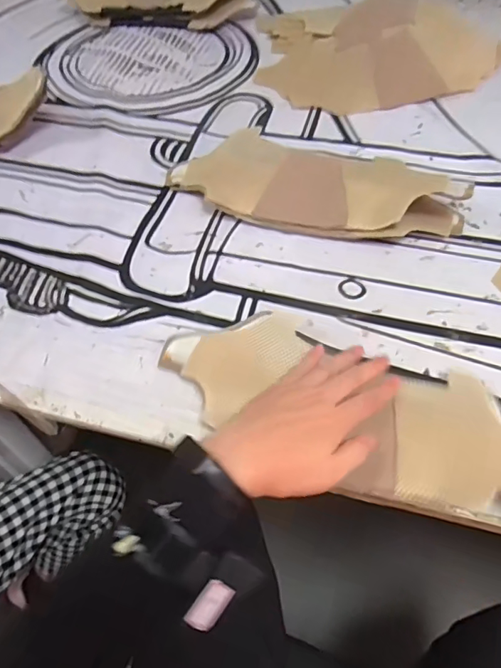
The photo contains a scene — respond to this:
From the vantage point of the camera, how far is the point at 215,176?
2.014ft

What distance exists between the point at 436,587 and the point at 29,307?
92.7 cm

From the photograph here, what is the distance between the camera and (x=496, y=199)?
627mm

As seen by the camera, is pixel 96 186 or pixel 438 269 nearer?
pixel 438 269

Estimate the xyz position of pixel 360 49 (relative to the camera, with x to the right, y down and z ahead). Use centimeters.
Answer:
(16.9, -43.7, 75.9)

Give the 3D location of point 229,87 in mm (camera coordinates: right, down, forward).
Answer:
(-33, -394, 788)

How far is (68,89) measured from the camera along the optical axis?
2.613 feet

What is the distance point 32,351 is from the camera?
0.511 m

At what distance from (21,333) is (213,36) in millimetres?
671

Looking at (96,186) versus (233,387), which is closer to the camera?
(233,387)

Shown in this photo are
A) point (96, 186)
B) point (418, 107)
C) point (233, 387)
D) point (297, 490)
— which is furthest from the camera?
point (418, 107)

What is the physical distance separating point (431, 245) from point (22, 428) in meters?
0.610

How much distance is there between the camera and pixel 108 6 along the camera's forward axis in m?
0.917

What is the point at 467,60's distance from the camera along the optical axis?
753mm

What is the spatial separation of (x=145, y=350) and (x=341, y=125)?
0.457 m

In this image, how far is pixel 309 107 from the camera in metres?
0.752

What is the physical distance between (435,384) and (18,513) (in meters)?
0.583

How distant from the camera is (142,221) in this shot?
619 mm

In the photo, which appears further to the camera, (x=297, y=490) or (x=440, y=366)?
(x=440, y=366)

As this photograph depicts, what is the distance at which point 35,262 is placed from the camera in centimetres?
57.9

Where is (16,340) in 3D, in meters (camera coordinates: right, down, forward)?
(-0.249, 0.007, 0.522)

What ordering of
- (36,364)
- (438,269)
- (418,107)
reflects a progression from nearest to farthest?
(36,364), (438,269), (418,107)

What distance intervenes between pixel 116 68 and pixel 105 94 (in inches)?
3.09
